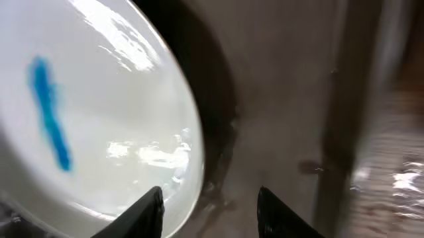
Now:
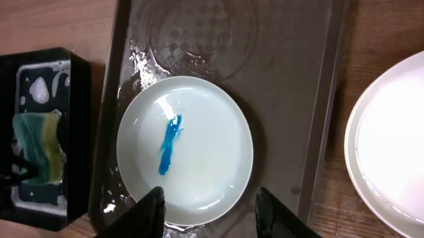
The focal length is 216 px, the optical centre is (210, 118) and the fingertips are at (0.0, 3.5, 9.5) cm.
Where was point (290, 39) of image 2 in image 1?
out of view
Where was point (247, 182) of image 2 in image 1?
[202, 168]
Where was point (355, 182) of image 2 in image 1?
out of view
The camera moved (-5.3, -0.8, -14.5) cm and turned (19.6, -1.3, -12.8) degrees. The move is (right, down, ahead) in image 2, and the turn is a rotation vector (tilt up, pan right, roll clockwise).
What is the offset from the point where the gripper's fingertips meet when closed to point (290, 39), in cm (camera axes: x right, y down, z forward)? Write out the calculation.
Same point in image 1: out of view, so can't triangulate
Estimated depth ≈ 25.1 cm
Right of the camera ≈ 9.4 cm
Down from the camera ≈ -9.3 cm
From the fingertips = (right, down, depth) − fingertips = (9.4, -9.3, 25.1) − (0.0, 3.5, 9.5) = (9.4, -12.8, 15.6) cm
Between the fingers? no
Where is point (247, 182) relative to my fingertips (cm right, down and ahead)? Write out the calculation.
Same point in image 1: (202, 168)
Lens distortion: small
Corrected for the turn = (202, 168) rotated by (-19.6, 1.3, 12.8) degrees = (184, 252)
Shift in y = 252 − 182 = 70 px
Pixels from centre = 252 − 118 = 134 px
Depth = (focal length × move down − pixels from centre × move ahead) ÷ shift = (216 × (-0.8) − 134 × (-14.5)) ÷ 70 = (-172.8 − (-1943)) ÷ 70 = 1770.2 ÷ 70 = 25.3 cm
Right of the camera = (x − centre x) × depth ÷ focal length = (247 − 210) × 25.3 ÷ 216 = 4.3 cm
Down from the camera = (y − centre y) × depth ÷ focal length = (182 − 118) × 25.3 ÷ 216 = 7.5 cm
From the fingertips = (right, down, depth) − fingertips = (4.3, 7.5, 25.3) − (0.0, 3.5, 9.5) = (4.3, 4.0, 15.8) cm
Between the fingers? no
